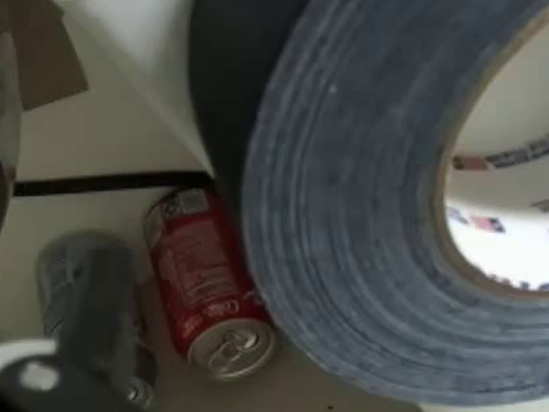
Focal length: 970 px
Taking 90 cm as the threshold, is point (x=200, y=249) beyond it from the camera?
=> No
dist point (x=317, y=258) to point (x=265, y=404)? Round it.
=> 43 cm
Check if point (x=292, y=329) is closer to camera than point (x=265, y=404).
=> Yes
